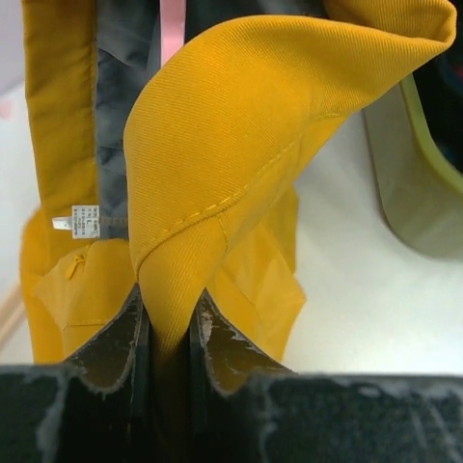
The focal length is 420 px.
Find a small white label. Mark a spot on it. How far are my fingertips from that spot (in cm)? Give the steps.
Where the fingertips would meet: pixel (171, 285), depth ≈ 14.9 cm
Small white label: pixel (84, 212), depth ≈ 22.5 cm
Ahead = object depth - fingertip depth = 22.5 - 14.9 = 7.6 cm
Right of the fingertips ≈ -4.8 cm
Down from the fingertips ≈ -2.9 cm
Total distance = √(ahead² + right² + down²) = √(7.6² + (-4.8)² + (-2.9)²) = 9.4 cm
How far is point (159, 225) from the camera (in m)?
0.105
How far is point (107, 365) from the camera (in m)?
0.074
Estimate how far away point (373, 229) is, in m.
0.427
